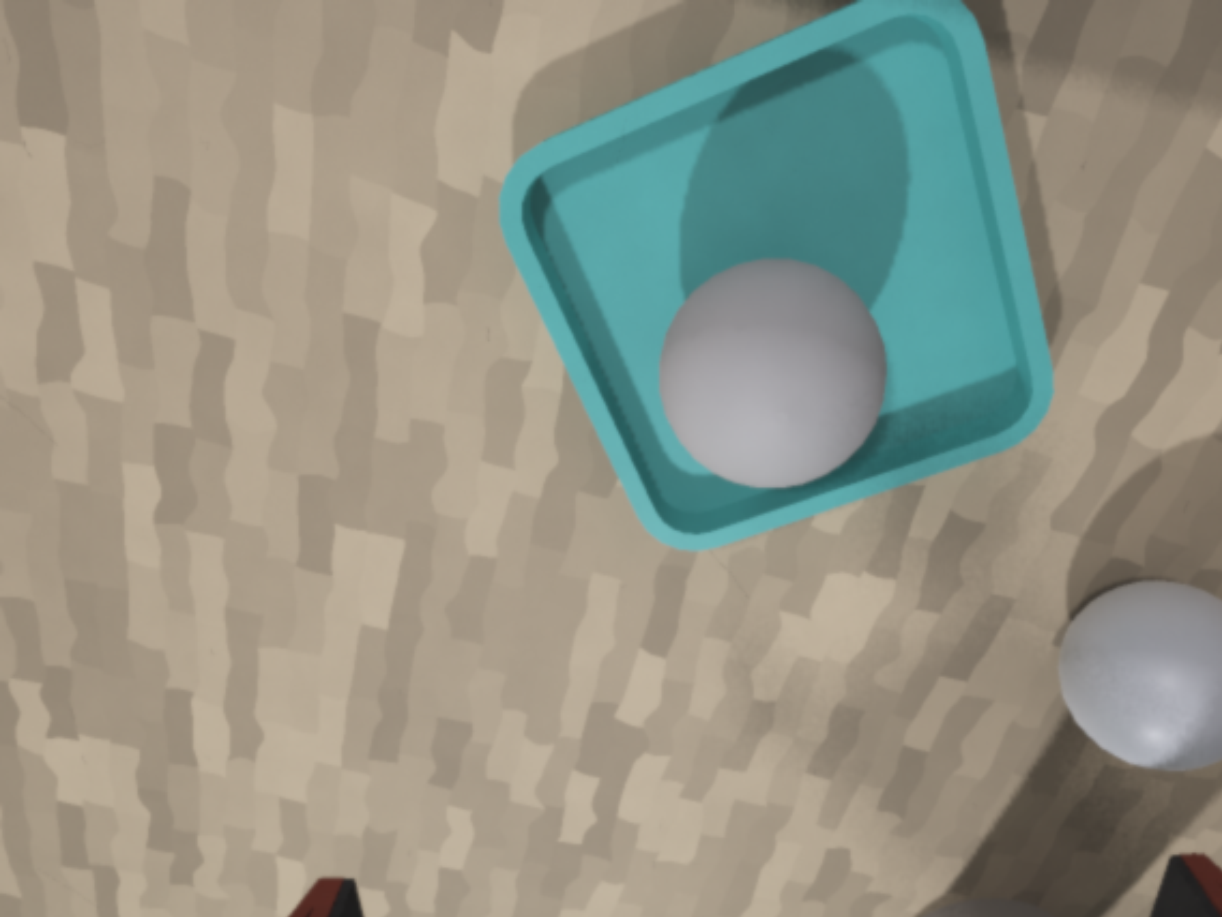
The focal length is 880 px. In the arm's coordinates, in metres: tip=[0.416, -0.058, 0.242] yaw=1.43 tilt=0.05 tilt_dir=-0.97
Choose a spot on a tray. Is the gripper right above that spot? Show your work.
Tray: at (808, 183)
Where the gripper would land: (724, 403)
Gap right in the picture ~ 0.026 m
Gap up in the picture ~ 0.046 m
Picture right, in the arm's axes = (cos(yaw), sin(yaw)) = (cos(1.43), sin(1.43)) = (0.140, 0.990)
Picture up, in the arm's axes = (-sin(yaw), cos(yaw)) = (-0.990, 0.140)
Move = gap right * picture right + gap up * picture up = 0.026 * (0.140, 0.990) + 0.046 * (-0.990, 0.140) = (-0.042, 0.032) m
Target = tip + move = (0.416, -0.058) + (-0.042, 0.032) = (0.374, -0.026) m
Length of the move = sqrt((-0.042)**2 + 0.032**2) = 0.053 m
Lined up (within 0.02 m)? 0.053 >= 0.02, so no
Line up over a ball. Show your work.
Ball: at (772, 372)
Where the gripper would land: (724, 403)
Gap right in the picture ~ 0.012 m
Gap up in the picture ~ 0.009 m
Picture right, in the arm's axes = (cos(yaw), sin(yaw)) = (cos(1.43), sin(1.43)) = (0.140, 0.990)
Picture up, in the arm's axes = (-sin(yaw), cos(yaw)) = (-0.990, 0.140)
Move = gap right * picture right + gap up * picture up = 0.012 * (0.140, 0.990) + 0.009 * (-0.990, 0.140) = (-0.007, 0.013) m
Target = tip + move = (0.416, -0.058) + (-0.007, 0.013) = (0.409, -0.045) m
Length of the move = sqrt((-0.007)**2 + 0.013**2) = 0.015 m
Lined up to begin with (within 0.02 m)? 0.015 < 0.02, so yes
